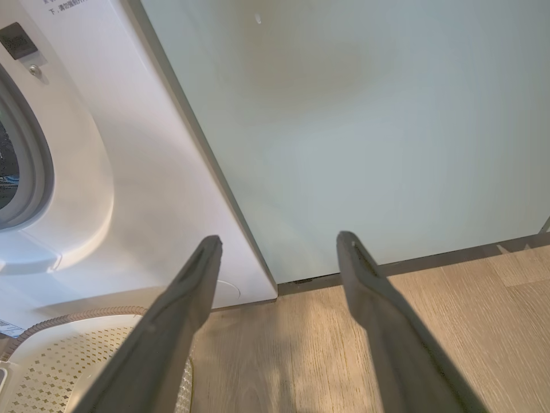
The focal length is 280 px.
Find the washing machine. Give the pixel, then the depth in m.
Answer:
(142, 172), 0.284 m

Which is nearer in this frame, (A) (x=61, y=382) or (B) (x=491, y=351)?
(B) (x=491, y=351)

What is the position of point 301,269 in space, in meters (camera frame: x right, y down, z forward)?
(0.041, 0.099, 0.435)

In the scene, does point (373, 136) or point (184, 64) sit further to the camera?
point (373, 136)

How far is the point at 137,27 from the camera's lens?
0.636 ft

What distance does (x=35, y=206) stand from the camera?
0.33m

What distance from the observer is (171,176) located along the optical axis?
0.29 m

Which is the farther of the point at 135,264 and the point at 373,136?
the point at 135,264

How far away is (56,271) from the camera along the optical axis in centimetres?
40.4

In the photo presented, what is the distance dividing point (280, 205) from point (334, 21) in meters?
0.19

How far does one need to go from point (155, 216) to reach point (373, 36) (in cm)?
28.5

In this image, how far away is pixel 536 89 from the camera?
0.793 ft

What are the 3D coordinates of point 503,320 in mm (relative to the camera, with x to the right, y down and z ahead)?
(360, 180, 421)

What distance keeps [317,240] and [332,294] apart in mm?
185

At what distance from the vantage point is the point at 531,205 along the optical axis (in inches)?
14.22

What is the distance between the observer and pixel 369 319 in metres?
0.08

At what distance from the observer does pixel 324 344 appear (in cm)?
46.4

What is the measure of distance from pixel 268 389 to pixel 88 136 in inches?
16.96
